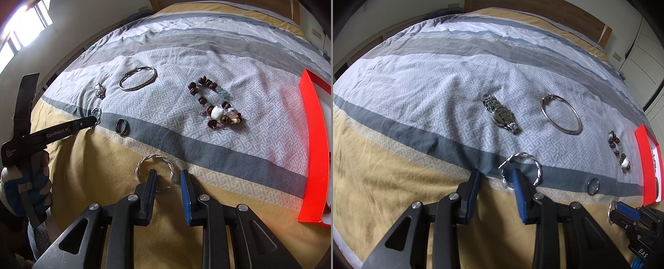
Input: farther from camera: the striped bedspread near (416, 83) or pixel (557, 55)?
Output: pixel (557, 55)
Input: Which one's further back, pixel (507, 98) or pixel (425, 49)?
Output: pixel (425, 49)
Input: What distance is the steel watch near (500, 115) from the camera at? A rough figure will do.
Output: around 0.14 meters
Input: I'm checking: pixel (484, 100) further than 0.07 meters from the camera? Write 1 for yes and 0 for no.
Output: 1
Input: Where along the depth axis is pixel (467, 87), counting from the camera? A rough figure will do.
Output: around 0.15 meters
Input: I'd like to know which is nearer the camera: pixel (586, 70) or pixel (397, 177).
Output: pixel (397, 177)
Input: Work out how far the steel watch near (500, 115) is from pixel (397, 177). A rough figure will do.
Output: around 0.12 meters
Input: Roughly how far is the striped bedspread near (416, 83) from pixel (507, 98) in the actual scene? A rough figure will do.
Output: around 0.14 meters
